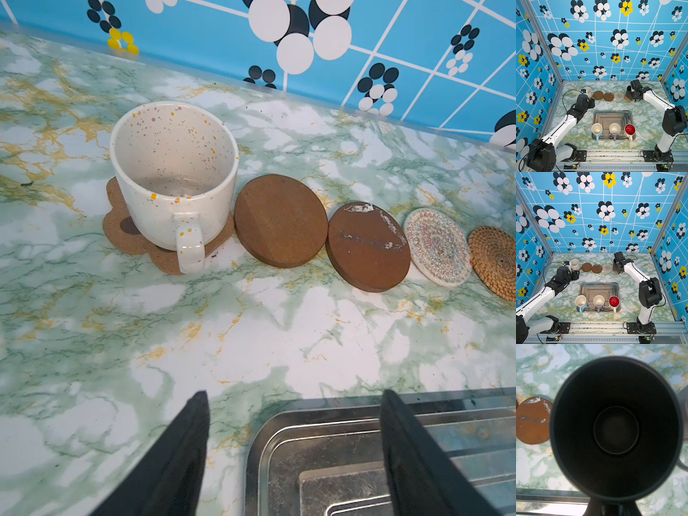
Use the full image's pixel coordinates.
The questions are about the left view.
Estimate how far from the lens the rattan coaster at (501, 264) is. Use m. Roughly 0.364 m.
How far is the point at (269, 401) away from the point at (59, 97)? Use m. Roughly 0.377 m.
Is the point at (59, 97) nearer the camera than the point at (130, 473) is? No.
i need the depth for the point at (370, 469)
Use m. Roughly 0.250 m.
